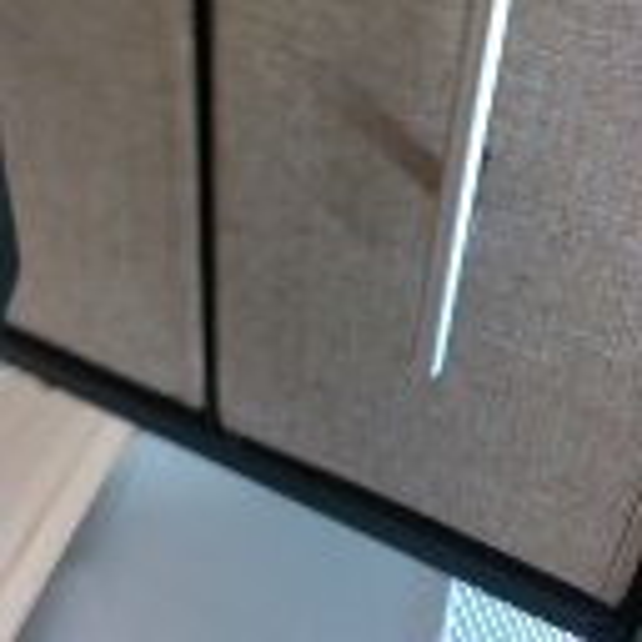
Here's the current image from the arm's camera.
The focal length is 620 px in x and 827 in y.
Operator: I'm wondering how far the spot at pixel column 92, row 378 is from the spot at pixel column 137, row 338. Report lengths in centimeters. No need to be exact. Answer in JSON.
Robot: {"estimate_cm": 4}
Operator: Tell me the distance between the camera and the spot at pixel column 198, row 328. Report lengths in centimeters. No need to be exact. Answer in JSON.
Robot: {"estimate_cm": 35}
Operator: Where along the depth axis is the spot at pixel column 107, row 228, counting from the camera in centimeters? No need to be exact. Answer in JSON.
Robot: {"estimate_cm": 34}
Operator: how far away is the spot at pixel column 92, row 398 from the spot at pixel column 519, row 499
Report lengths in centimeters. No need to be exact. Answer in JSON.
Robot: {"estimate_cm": 26}
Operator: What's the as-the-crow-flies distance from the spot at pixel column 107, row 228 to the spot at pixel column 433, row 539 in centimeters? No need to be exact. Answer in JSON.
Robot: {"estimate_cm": 22}
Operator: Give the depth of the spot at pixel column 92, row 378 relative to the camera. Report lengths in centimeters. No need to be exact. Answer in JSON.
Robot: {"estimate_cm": 39}
